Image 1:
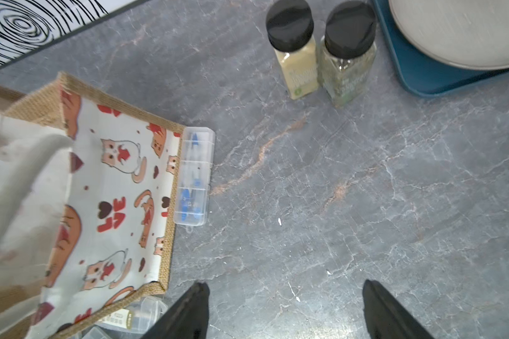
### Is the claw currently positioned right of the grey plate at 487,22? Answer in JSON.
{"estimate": false}

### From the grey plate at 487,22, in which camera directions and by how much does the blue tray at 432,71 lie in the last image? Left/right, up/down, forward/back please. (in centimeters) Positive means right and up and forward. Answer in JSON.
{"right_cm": -5.6, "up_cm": -4.8, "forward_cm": 1.1}

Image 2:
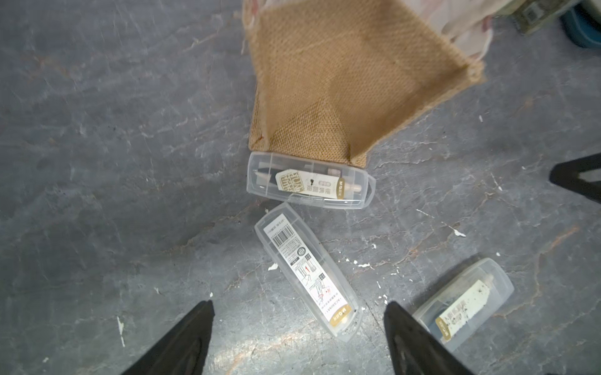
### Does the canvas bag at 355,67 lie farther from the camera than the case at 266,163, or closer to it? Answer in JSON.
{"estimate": "closer"}

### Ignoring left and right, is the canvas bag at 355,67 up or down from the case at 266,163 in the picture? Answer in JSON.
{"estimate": "up"}

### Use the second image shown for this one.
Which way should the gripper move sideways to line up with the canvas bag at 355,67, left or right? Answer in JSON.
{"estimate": "right"}

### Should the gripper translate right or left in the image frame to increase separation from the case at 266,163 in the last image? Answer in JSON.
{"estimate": "right"}

